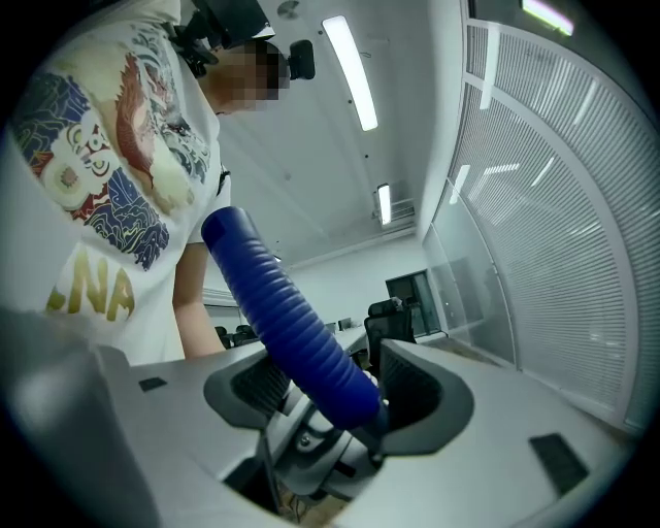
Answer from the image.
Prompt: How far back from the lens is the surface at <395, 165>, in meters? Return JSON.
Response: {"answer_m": 3.035}

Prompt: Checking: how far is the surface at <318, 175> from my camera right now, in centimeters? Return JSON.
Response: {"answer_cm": 296.7}

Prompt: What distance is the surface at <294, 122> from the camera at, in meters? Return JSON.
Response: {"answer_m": 1.916}

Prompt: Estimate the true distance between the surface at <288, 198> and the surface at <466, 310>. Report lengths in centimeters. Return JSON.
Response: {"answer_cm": 415.1}

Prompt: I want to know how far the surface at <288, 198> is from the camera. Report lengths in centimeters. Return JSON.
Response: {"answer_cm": 324.6}

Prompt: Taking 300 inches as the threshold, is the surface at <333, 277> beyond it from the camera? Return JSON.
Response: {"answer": false}

